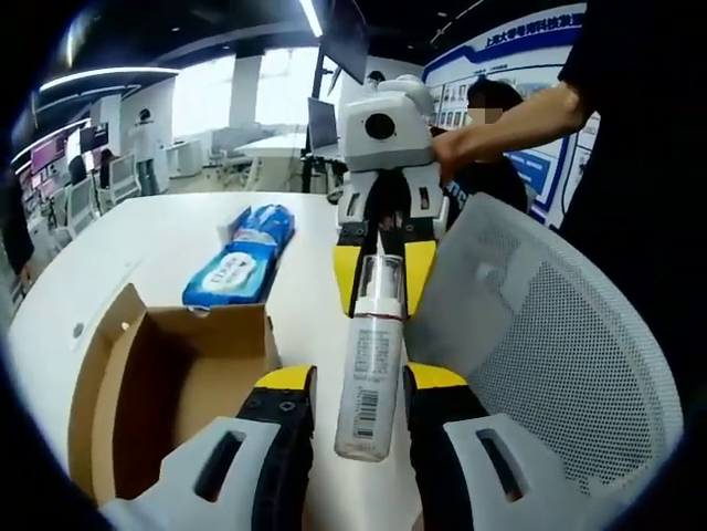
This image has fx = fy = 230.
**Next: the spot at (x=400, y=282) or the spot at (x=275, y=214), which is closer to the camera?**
The spot at (x=400, y=282).

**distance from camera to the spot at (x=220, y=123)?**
346.2 cm.

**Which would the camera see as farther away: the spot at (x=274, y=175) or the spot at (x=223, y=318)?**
The spot at (x=274, y=175).

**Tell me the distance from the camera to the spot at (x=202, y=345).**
21.9 cm.

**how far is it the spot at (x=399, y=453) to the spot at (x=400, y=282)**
19.3 cm.

